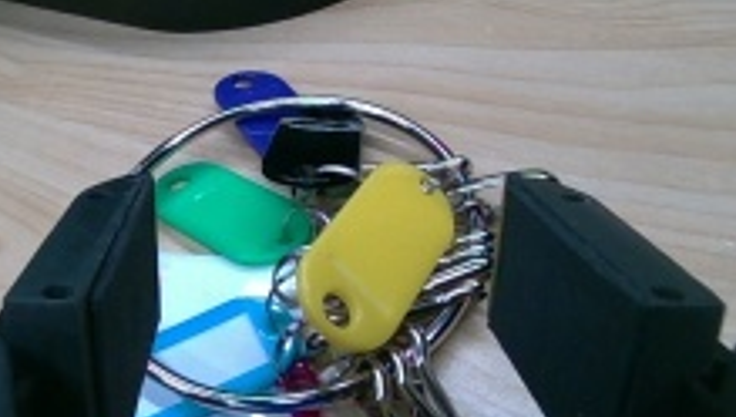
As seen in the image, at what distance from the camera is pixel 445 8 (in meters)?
0.227

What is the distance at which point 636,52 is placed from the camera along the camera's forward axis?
0.203 meters

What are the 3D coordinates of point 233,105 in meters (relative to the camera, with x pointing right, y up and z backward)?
(-0.037, 0.028, -0.197)

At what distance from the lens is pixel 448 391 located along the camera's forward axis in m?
0.140

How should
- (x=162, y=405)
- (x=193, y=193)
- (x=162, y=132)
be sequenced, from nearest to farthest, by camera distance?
(x=162, y=405) → (x=193, y=193) → (x=162, y=132)

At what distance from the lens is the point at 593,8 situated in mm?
219

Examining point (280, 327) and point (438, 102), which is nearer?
point (280, 327)

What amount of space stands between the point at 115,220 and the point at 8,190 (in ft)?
0.420

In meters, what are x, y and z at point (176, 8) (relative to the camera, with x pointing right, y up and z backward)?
(-0.062, 0.064, -0.229)

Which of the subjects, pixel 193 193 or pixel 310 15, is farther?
pixel 310 15

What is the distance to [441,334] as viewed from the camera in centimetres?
14.2

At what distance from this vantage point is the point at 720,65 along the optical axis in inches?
7.71

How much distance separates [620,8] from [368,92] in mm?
76

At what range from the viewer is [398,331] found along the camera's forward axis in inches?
5.45

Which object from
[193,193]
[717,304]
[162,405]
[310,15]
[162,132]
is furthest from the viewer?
[310,15]

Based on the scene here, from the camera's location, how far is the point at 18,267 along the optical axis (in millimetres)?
172

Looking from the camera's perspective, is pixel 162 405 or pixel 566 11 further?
pixel 566 11

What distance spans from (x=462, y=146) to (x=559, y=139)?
0.023m

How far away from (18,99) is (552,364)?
19.5 cm

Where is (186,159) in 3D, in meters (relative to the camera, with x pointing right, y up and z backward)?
(-0.049, 0.013, -0.193)

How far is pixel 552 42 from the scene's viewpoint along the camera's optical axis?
21.0 cm

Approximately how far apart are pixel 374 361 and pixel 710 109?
10.8 centimetres

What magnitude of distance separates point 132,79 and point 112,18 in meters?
0.036
